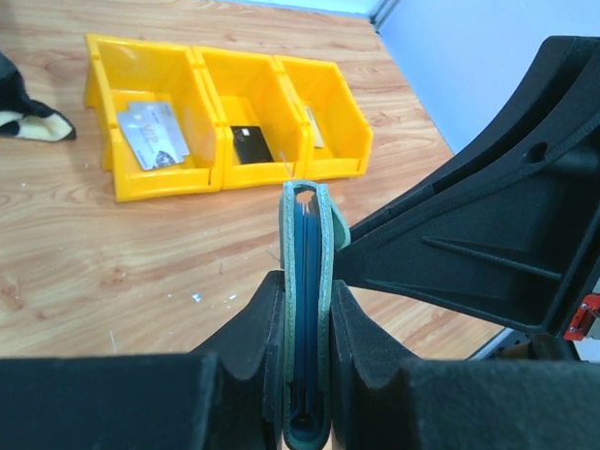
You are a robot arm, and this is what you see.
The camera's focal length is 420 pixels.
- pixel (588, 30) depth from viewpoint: 69.7 centimeters.
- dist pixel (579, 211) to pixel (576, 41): 5.8 centimeters.
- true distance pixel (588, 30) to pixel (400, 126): 35.1 centimeters.
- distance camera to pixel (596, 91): 11.9 centimeters.
